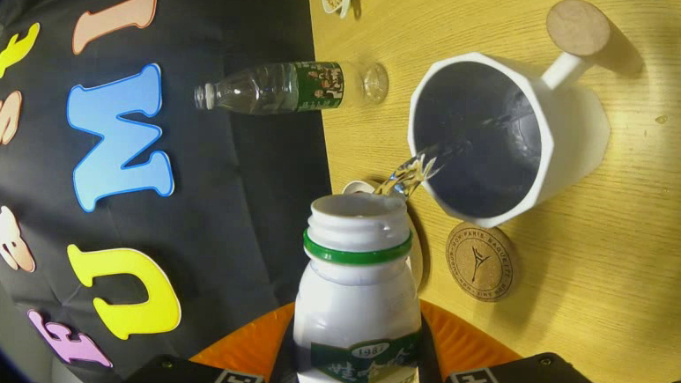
camera to the small white bottle distance pls
Use centimetres.
=> 9 cm.
Say how far the round cork coaster at (481, 261) is from the spot at pixel (517, 330). Use centimetres.
=> 9 cm.
Measure the straight-line distance from the spot at pixel (500, 313) to the spot at pixel (467, 184). Use centimetres.
=> 18 cm.
How far does the spot at pixel (597, 104) lie from the point of view of this shot (centimetres)?
=> 10 cm.
